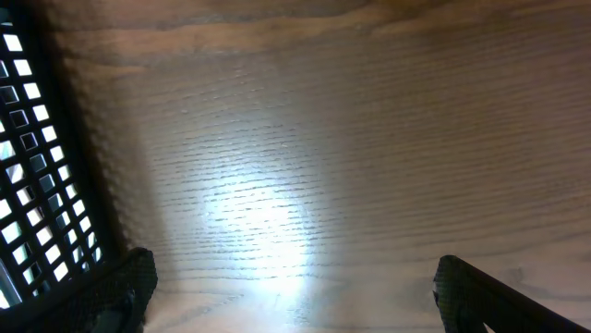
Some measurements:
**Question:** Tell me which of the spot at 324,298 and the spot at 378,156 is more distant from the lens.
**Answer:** spot at 324,298

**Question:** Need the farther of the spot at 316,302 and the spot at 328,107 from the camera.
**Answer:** spot at 316,302

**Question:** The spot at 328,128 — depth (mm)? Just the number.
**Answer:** 194

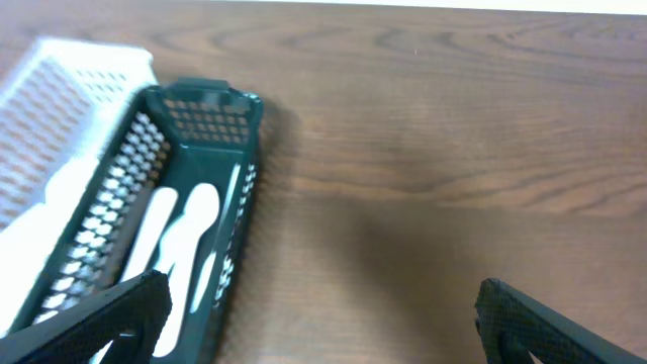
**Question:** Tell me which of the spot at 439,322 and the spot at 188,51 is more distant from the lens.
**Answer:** spot at 188,51

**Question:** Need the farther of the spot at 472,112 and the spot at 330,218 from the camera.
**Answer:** spot at 472,112

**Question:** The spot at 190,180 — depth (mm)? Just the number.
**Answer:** 363

